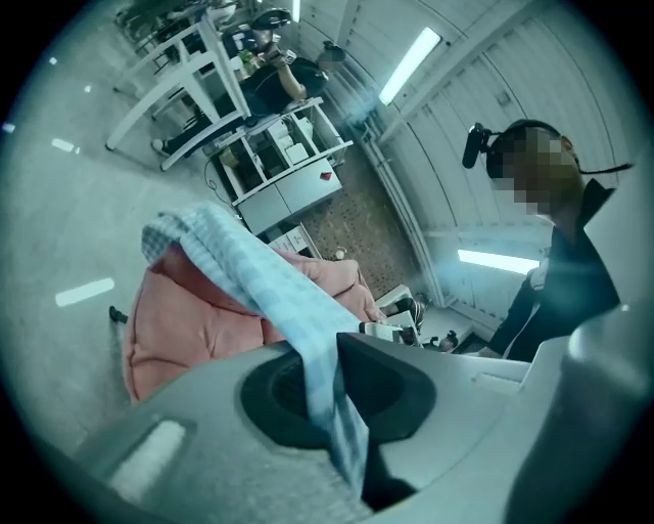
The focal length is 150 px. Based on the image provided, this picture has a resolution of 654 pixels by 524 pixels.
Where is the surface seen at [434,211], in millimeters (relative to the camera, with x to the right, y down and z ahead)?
(1912, -830, 2423)

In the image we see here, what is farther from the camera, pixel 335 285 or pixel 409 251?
pixel 409 251

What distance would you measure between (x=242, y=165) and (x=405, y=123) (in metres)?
2.798

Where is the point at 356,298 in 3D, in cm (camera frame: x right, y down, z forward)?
(12.0, 18.3, 66.5)

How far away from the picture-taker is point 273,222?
6.924 ft

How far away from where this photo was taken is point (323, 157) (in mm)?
2065

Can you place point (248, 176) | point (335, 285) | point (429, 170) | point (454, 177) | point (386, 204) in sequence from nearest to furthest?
point (335, 285), point (454, 177), point (429, 170), point (248, 176), point (386, 204)

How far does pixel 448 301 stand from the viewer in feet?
9.701

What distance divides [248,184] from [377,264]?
285.1 centimetres

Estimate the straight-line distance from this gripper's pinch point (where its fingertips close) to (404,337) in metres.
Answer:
0.209

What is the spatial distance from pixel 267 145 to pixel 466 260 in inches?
151.89

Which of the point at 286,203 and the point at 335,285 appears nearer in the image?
the point at 335,285

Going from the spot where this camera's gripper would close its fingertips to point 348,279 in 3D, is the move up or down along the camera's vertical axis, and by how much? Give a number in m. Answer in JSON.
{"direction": "down", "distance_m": 0.055}

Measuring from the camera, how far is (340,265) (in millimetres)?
703

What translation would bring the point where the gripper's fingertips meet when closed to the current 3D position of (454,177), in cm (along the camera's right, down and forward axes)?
(177.1, -118.6, 158.8)

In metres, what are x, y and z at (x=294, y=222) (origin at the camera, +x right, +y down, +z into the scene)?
(-0.623, -0.629, 2.736)

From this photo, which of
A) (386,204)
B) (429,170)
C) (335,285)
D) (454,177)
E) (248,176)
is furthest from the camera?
(386,204)

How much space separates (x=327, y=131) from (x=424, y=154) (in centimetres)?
159.2

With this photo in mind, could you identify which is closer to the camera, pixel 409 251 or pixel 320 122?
pixel 320 122

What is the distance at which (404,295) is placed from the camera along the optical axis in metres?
2.871

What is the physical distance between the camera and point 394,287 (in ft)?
10.345

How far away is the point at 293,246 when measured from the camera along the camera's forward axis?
7.297 ft

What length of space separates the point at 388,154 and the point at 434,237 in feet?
6.270

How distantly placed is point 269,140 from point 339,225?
6.784 ft

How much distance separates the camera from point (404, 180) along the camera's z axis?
2711 millimetres

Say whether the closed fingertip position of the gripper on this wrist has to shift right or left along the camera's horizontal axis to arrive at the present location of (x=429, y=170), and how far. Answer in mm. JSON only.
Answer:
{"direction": "right", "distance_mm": 1604}

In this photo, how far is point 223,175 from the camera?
2025 millimetres
